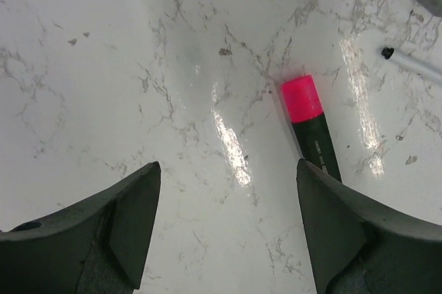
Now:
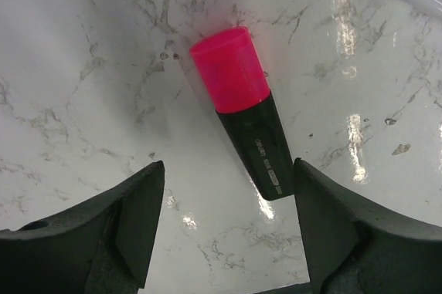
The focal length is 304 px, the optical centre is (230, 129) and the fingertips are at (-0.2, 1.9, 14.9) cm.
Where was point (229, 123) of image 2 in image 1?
[298, 129]
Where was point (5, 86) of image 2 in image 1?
[174, 107]
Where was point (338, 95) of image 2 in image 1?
[364, 118]
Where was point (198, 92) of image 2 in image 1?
[279, 114]
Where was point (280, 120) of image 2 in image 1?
[329, 132]
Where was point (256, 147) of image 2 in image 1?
[314, 147]
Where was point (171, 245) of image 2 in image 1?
[246, 242]
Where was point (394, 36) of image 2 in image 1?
[391, 82]
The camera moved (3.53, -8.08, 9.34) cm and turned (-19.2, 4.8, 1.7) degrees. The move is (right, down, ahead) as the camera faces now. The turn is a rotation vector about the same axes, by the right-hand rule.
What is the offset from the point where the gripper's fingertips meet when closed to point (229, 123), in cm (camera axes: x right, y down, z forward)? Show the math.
Match in image 1: (298, 129)
Lens distortion: small
Without the rotation = (298, 129) rotated by (19.2, -4.8, -1.7) degrees = (273, 22)
Disparity in y = 22 - 123 = -101 px
Pixels from centre = 22 - 129 = -107 px
Depth = (focal length * move down - pixels from centre * move ahead) / disparity = (304 * (-8.08) - (-107) * 9.34) / (-101) = (-2456.32 - (-999.38)) / (-101) = -1456.94 / (-101) = 14.4 cm
Right of the camera = (x - centre x) * depth / focal length = (229 - 230) * 14.4 / 304 = 0.0 cm
Down from the camera = (y - centre y) * depth / focal length = (123 - 129) * 14.4 / 304 = -0.3 cm
From the fingertips = (right, down, depth) - fingertips = (0.0, -0.3, 14.4) - (-0.2, 1.9, 14.9) = (0.2, -2.2, -0.5) cm
Between the fingers? maybe
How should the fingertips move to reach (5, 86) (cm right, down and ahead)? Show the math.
Match in image 1: (174, 107)
Lens distortion: small
Without the rotation = (174, 107) rotated by (19.2, -4.8, -1.7) degrees = (139, -2)
Disparity in x = 139 - 5 = 134 px
Pixels from centre = 139 - 230 = -91 px
Depth = (focal length * move right - pixels from centre * move ahead) / disparity = (304 * 3.53 - (-91) * 9.34) / 134 = (1073.12 - (-849.94)) / 134 = 1923.06 / 134 = 14.4 cm
Right of the camera ≈ -10.9 cm
Down from the camera ≈ -2.1 cm
From the fingertips = (right, down, depth) - fingertips = (-10.9, -2.1, 14.4) - (-0.2, 1.9, 14.9) = (-10.7, -4.0, -0.5) cm
Between the fingers? no
